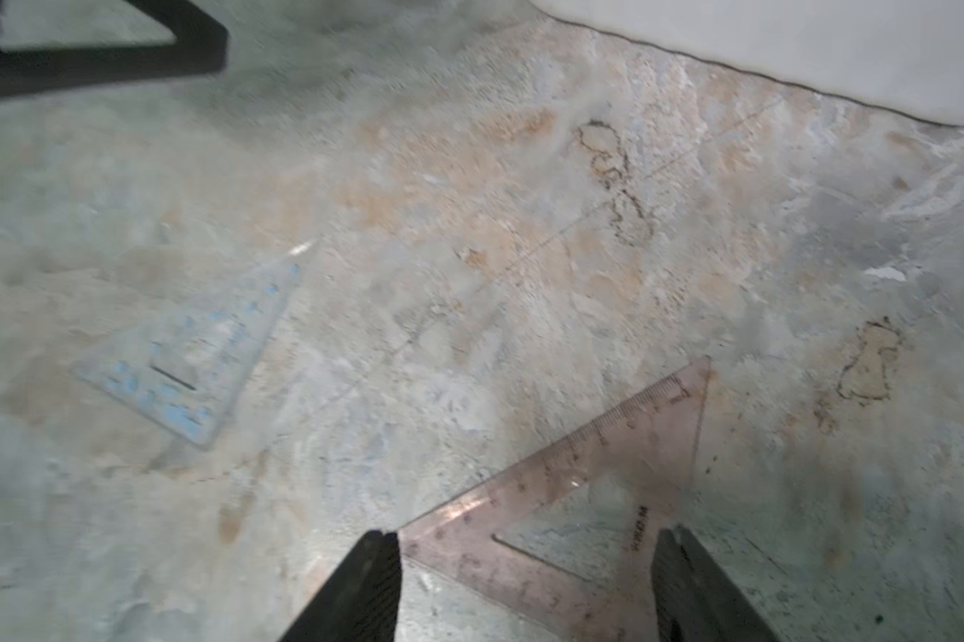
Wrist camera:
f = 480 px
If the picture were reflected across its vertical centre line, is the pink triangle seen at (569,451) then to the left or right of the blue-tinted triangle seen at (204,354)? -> Left.
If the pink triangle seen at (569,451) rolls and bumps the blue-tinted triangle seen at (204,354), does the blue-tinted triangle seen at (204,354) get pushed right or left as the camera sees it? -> Left.
